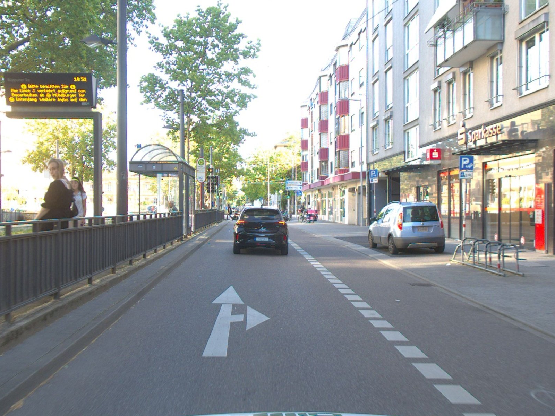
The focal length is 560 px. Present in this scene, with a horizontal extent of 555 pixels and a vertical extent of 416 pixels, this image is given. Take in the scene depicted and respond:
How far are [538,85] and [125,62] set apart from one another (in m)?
12.7

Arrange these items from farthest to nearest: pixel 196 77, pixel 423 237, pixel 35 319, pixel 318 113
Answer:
pixel 318 113 → pixel 196 77 → pixel 423 237 → pixel 35 319

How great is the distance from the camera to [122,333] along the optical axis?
6.53 metres

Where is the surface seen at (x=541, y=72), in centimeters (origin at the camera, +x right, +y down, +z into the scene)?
(826, -403, 1762)

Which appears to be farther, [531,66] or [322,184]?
[322,184]

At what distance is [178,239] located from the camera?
18280mm

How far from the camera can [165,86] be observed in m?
26.5

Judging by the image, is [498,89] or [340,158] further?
[340,158]

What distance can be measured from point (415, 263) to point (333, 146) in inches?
1605

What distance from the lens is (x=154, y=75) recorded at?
81.5 feet

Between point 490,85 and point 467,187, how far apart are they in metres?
6.45

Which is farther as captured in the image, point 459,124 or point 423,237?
point 459,124

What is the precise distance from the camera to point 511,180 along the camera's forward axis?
2310cm

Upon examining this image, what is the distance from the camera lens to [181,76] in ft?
81.2

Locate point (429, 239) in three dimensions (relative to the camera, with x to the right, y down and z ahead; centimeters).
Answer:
(468, 91, 1733)

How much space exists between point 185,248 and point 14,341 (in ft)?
36.7

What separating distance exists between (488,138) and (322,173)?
39125 millimetres

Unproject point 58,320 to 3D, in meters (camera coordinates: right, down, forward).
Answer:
(-2.47, 1.21, 6.30)

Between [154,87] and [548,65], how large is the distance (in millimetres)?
17000

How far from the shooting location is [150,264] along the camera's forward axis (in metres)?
12.1

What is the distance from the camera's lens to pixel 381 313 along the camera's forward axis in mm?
8138

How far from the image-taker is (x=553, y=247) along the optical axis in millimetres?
16637

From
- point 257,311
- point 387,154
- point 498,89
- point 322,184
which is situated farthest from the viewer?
point 322,184
